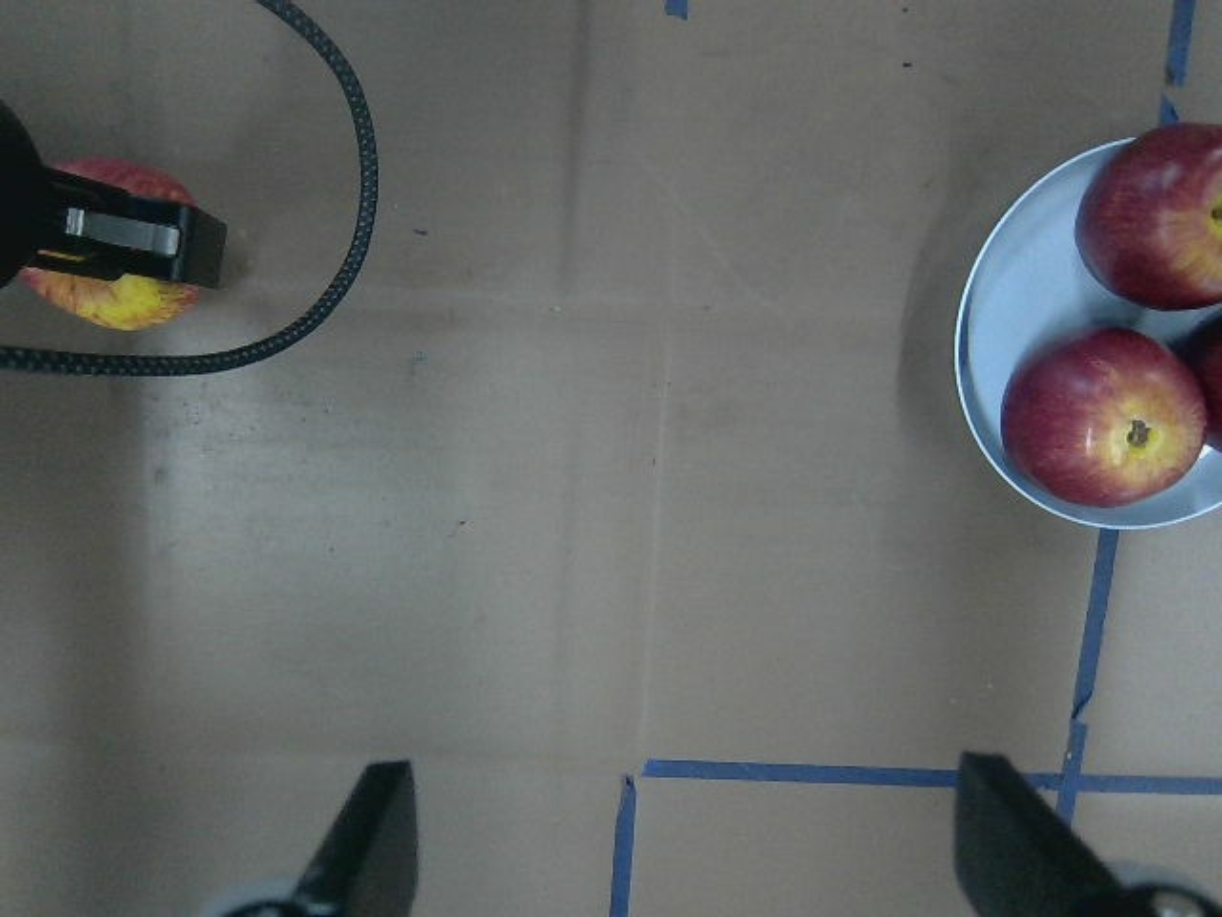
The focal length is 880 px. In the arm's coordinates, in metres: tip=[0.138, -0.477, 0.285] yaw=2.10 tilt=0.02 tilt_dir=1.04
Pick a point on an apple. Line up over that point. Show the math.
Apple: at (1104, 409)
Where the gripper would land: (635, 511)
Offset right in the picture ≈ 0.195 m
Offset up in the picture ≈ 0.052 m
Picture right, in the arm's axes = (cos(yaw), sin(yaw)) = (cos(2.10), sin(2.10)) = (-0.505, 0.863)
Picture up, in the arm's axes = (-sin(yaw), cos(yaw)) = (-0.863, -0.505)
Move = offset right × picture right + offset up × picture up = 0.195 × (-0.505, 0.863) + 0.052 × (-0.863, -0.505) = (-0.143, 0.142) m
New position = tip + move = (0.138, -0.477) + (-0.143, 0.142) = (-0.005, -0.335) m
Length of the move = √((-0.143)² + 0.142²) = 0.202 m
Lined up already (within 0.02 m)? 0.202 ≥ 0.02, so no
